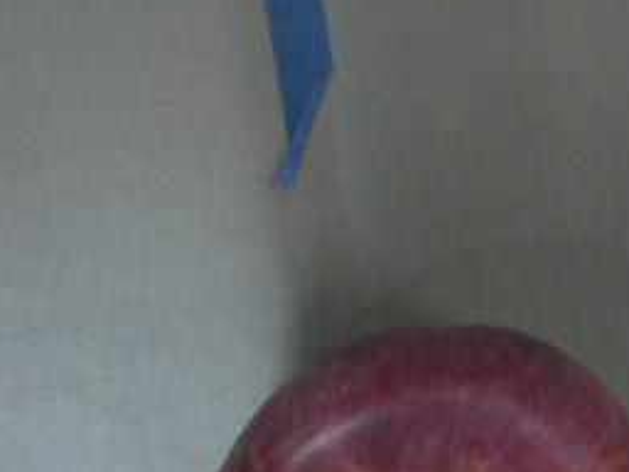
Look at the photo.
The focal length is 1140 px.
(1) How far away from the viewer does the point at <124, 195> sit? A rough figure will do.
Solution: Approx. 20 cm
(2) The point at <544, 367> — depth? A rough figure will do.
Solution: Approx. 16 cm
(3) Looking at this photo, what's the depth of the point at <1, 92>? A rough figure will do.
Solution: Approx. 20 cm
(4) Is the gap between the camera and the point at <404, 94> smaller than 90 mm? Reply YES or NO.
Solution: NO
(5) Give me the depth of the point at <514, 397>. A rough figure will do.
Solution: Approx. 15 cm
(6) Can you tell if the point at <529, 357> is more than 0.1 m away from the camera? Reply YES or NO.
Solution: YES
